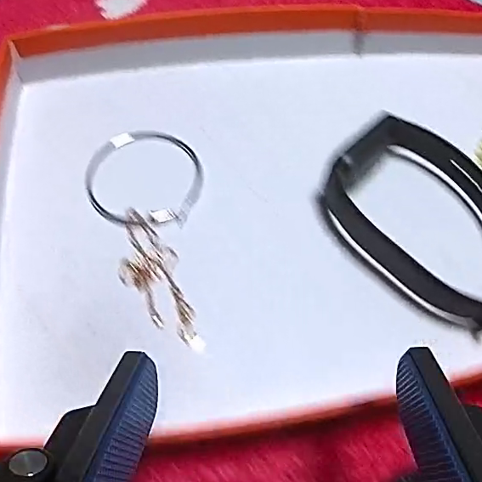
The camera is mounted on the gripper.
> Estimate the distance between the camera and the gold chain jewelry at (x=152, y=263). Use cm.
around 19.7cm
